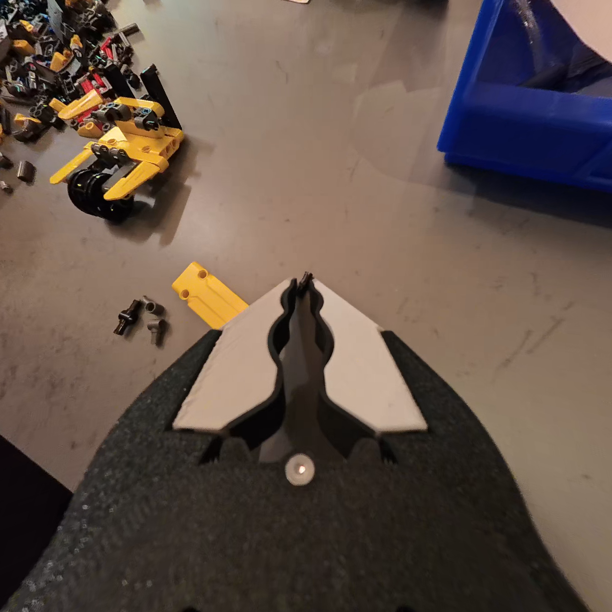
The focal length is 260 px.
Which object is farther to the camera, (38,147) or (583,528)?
(38,147)

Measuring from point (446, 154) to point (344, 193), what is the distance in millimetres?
64

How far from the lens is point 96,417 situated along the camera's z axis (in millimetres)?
157

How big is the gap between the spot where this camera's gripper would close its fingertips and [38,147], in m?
0.274

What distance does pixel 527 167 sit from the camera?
0.416 feet

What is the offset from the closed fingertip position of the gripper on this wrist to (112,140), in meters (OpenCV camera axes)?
(-0.143, -0.108, 0.037)

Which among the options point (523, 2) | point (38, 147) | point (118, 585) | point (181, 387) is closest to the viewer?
point (118, 585)

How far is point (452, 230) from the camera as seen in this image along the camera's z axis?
0.498 ft

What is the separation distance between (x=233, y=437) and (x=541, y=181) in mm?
206

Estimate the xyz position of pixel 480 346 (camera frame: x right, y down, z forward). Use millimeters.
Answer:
(91, 21, 134)

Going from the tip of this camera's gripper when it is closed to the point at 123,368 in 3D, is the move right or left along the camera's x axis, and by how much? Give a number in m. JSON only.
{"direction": "left", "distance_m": 0.115}

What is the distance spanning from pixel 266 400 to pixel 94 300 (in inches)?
6.96

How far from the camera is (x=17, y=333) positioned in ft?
0.594

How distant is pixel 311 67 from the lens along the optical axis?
0.199 metres

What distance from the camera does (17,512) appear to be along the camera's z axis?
0.152m

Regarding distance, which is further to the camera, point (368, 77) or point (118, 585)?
point (368, 77)

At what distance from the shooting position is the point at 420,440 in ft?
0.202

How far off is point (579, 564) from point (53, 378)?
29.3 centimetres

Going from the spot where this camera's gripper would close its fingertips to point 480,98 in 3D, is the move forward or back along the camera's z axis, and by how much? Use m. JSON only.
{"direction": "back", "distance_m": 0.043}

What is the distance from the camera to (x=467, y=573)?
40 millimetres

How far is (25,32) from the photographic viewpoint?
0.255 meters

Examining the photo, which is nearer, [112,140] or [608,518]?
[608,518]

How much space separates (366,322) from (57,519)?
218 millimetres

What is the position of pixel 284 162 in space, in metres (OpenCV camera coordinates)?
(-0.015, -0.102, 0.182)

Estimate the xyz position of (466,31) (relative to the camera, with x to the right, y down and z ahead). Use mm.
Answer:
(115, -197, 184)

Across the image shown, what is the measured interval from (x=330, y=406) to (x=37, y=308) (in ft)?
0.754

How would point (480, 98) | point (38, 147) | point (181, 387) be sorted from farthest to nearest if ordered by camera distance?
point (38, 147)
point (480, 98)
point (181, 387)
